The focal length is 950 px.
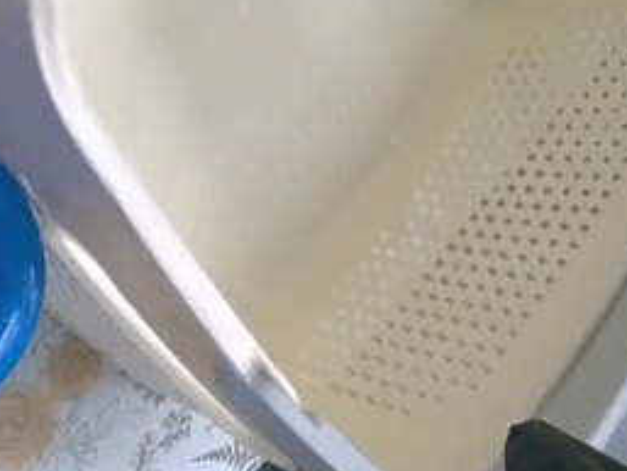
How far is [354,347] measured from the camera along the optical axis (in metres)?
0.447

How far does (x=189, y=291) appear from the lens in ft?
0.747

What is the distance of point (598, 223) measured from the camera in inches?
17.10

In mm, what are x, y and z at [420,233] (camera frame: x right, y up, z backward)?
(54, 1, -491)

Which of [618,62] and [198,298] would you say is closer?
[198,298]

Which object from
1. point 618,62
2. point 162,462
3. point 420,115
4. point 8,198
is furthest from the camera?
point 420,115

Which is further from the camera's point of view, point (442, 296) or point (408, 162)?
point (408, 162)

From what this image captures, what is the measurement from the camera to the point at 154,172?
0.445 m

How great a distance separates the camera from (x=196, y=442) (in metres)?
0.471

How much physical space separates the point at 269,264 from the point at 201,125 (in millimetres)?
78

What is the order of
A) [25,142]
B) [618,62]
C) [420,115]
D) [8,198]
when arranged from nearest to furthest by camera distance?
[25,142] → [8,198] → [618,62] → [420,115]

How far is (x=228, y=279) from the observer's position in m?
0.467

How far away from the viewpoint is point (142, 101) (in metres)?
0.440

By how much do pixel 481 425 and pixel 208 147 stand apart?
0.186 meters

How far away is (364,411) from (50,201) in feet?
0.692

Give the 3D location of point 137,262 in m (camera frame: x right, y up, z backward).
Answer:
(-0.043, -0.007, -0.232)

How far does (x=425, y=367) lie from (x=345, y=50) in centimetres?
18.3

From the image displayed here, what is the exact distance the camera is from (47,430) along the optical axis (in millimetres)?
416

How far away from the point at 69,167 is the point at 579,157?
0.309 meters

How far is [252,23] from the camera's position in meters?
0.476

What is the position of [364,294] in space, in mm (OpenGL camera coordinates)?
(25, -30, -473)

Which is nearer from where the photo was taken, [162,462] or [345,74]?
[162,462]

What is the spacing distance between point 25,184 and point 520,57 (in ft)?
1.172
